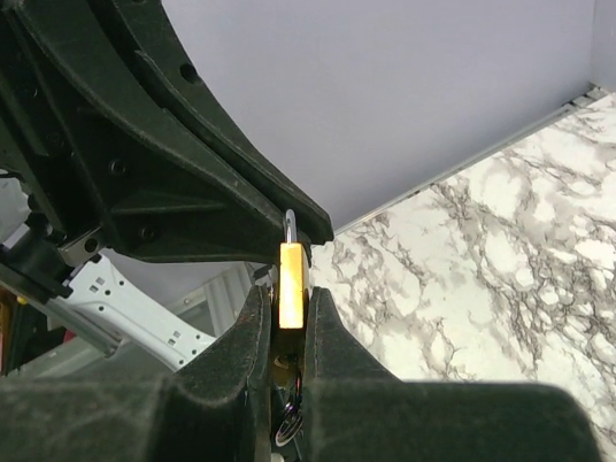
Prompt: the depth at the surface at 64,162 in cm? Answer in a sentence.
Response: It's about 17.2 cm away.

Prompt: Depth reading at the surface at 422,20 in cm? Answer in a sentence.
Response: It's roughly 67.4 cm from the lens.

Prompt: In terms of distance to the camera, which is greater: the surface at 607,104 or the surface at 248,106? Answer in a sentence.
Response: It would be the surface at 607,104.

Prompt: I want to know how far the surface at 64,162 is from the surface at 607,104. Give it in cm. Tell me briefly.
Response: Around 89.7 cm.

